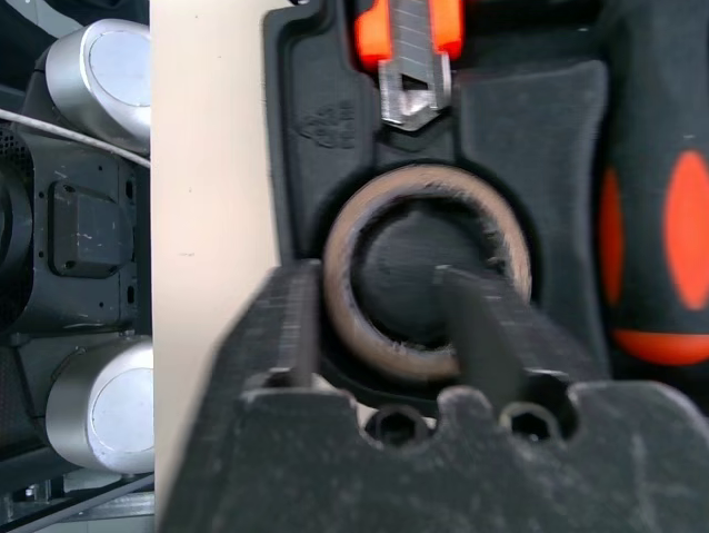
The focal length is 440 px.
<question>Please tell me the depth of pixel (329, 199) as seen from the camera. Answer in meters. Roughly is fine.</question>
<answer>Roughly 0.11 m.</answer>
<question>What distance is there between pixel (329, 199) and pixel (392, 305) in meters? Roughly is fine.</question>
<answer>It's about 0.03 m.</answer>
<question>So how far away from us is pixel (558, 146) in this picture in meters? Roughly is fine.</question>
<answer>Its depth is about 0.10 m.</answer>
